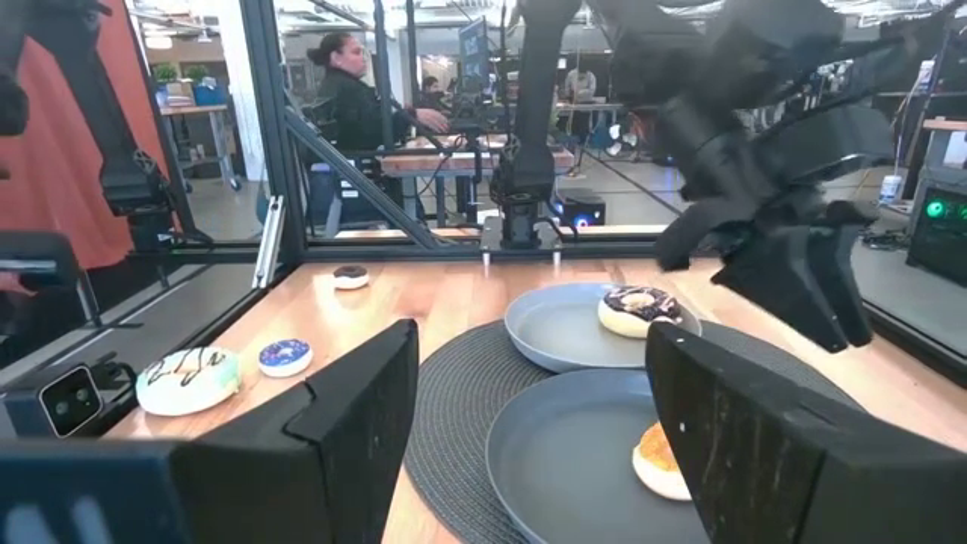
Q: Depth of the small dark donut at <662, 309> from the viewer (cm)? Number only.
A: 50.1
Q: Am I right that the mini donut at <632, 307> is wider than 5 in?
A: No.
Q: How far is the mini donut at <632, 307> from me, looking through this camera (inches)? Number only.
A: 19.9
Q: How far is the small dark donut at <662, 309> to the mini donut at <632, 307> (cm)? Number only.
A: 3.0
